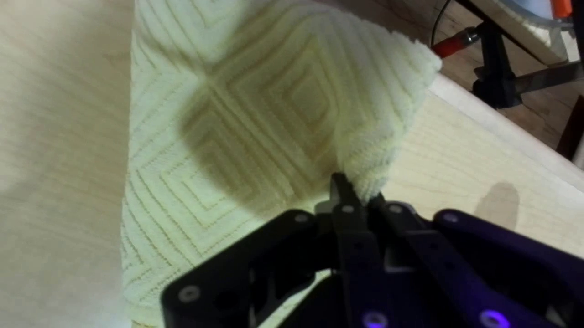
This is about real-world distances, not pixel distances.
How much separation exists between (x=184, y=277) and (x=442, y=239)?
0.076 meters

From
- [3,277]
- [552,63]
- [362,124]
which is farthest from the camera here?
[552,63]

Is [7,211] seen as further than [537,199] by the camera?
No

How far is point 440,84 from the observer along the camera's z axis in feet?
0.906

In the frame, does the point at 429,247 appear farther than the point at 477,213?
No

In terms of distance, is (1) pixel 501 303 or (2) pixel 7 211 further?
(2) pixel 7 211

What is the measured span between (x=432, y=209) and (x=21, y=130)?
11.68 inches

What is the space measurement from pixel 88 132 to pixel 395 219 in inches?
7.67

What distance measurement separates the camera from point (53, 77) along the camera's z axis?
0.208 m

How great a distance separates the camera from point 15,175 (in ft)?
0.671

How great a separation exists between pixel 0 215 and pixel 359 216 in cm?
21.7

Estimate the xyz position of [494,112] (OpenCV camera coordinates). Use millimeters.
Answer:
(175, -46, 292)

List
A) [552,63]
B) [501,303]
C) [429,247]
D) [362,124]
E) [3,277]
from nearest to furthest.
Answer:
1. [501,303]
2. [429,247]
3. [362,124]
4. [3,277]
5. [552,63]

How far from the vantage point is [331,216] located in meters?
0.127

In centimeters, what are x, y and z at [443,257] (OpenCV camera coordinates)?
(4.1, 2.6, 9.3)

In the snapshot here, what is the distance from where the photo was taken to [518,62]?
0.371m

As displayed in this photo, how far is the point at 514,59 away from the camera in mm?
371

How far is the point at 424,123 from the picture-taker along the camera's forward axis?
0.274 m

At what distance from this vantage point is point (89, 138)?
21.3 centimetres

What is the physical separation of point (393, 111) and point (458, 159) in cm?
16.3

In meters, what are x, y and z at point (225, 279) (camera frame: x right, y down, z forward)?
(-0.019, 0.031, 0.091)

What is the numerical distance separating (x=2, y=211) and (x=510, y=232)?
0.265 metres

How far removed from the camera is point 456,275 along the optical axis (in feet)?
0.275
